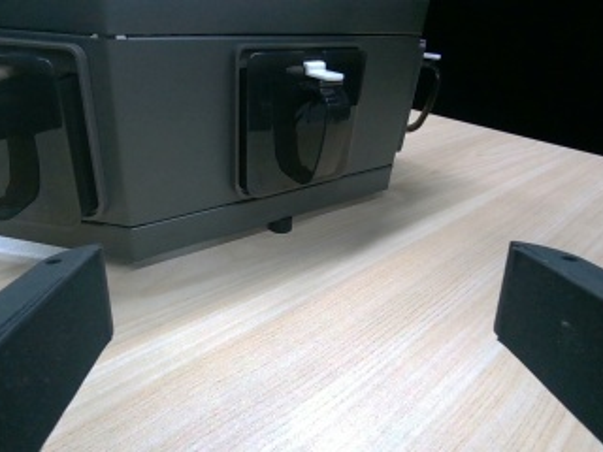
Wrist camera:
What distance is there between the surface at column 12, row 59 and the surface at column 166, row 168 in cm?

7.8 centimeters

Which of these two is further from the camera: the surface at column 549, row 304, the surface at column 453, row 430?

the surface at column 453, row 430

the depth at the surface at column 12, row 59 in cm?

15.4 centimeters

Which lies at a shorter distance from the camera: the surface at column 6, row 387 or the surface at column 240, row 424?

the surface at column 6, row 387

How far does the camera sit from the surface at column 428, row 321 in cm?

20.8 centimeters

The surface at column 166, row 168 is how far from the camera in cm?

20.1 centimeters

